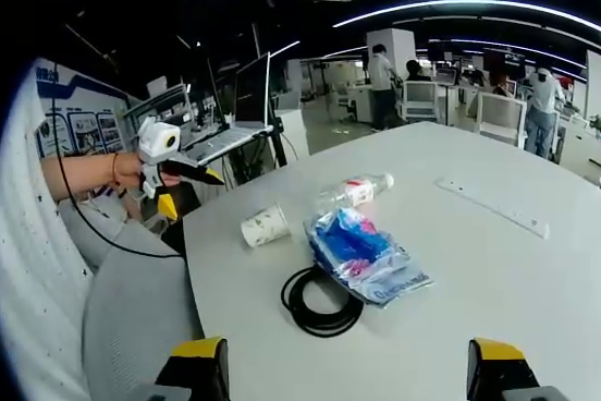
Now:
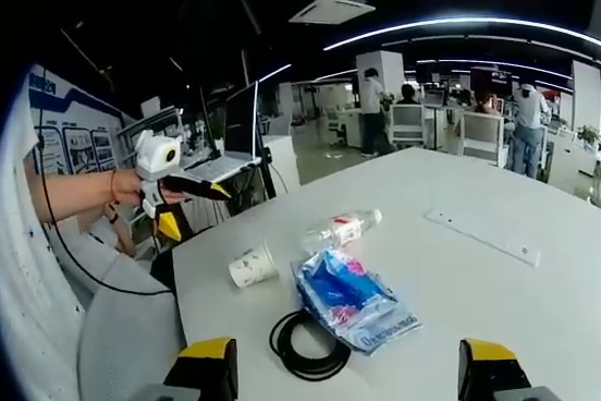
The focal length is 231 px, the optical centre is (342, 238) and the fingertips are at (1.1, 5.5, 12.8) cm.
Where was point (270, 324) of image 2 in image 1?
[282, 280]
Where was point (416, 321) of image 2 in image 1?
[428, 279]
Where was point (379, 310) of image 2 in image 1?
[392, 265]
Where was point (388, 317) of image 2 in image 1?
[400, 273]
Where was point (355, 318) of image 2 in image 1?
[368, 271]
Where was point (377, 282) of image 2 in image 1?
[389, 241]
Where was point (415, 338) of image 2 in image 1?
[427, 294]
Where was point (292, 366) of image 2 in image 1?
[303, 322]
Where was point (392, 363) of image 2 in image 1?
[405, 317]
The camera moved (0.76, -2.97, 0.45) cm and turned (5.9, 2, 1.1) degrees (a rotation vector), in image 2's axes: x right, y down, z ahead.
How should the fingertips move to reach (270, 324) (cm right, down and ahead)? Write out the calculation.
Same point in image 1: (282, 280)
Lens distortion: too large to triangulate
Depth by eye ≈ 32.8 cm
Right of the camera ≈ -11.3 cm
Down from the camera ≈ 13.3 cm
From the fingertips = (right, down, depth) - fingertips = (-11.3, 13.3, 32.8) - (1.1, 5.5, 12.8) = (-12.4, 7.8, 20.0) cm
Would the fingertips close on that exact spot? no
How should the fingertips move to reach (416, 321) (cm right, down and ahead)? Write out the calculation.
Same point in image 1: (428, 279)
Lens distortion: too large to triangulate
Depth by eye ≈ 28.4 cm
Right of the camera ≈ 9.9 cm
Down from the camera ≈ 11.2 cm
From the fingertips = (right, down, depth) - fingertips = (9.9, 11.2, 28.4) - (1.1, 5.5, 12.8) = (8.8, 5.7, 15.6) cm
Would the fingertips close on that exact spot? no
